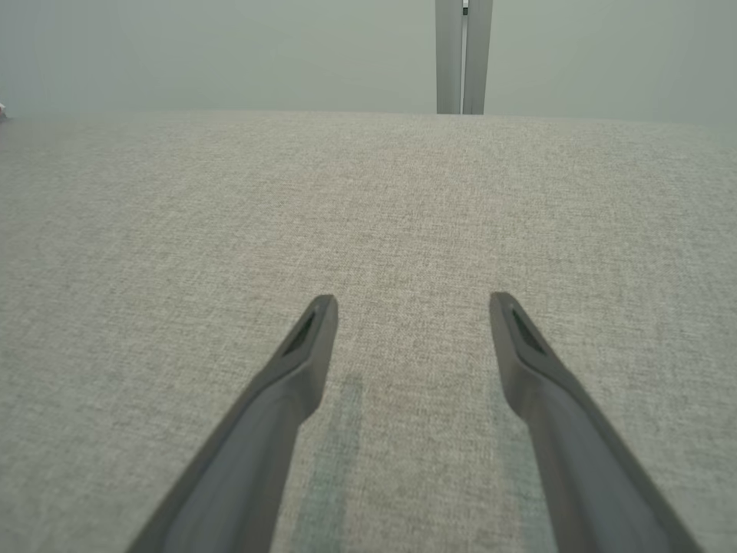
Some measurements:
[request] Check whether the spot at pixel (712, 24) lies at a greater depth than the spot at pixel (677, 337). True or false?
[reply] true
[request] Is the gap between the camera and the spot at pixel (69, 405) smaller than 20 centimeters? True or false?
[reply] true
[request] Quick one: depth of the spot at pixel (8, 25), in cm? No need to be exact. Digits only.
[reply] 70
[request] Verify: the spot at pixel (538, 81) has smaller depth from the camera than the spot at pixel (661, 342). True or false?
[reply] false
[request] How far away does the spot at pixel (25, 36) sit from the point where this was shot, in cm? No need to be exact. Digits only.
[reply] 70
